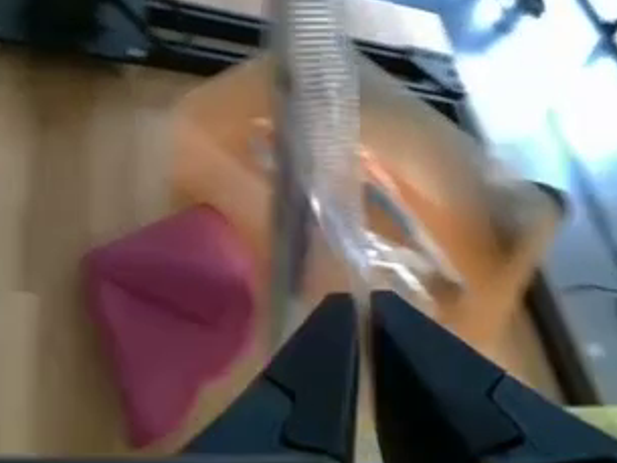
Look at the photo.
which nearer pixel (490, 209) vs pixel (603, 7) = pixel (490, 209)
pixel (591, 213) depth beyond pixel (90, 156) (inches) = 68.5
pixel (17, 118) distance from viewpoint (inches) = 17.9
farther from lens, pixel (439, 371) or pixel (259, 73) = pixel (259, 73)
